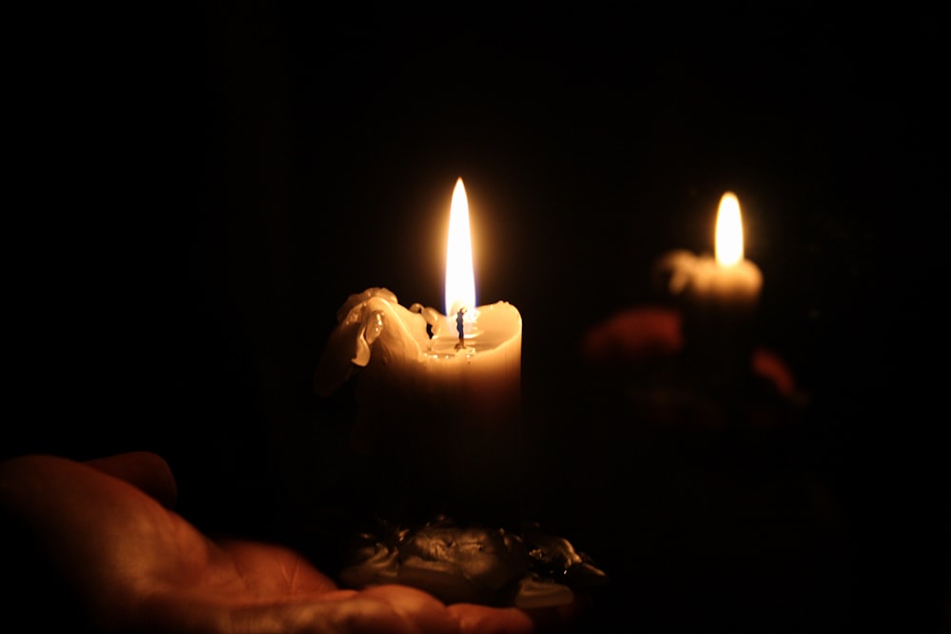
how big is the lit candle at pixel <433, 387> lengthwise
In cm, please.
12.6 centimetres.
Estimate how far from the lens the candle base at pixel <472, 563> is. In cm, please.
It's 44.4 centimetres away.
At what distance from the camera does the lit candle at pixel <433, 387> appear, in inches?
Looks like 17.8 inches.
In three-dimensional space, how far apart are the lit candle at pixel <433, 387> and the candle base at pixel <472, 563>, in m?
approx 0.067 metres
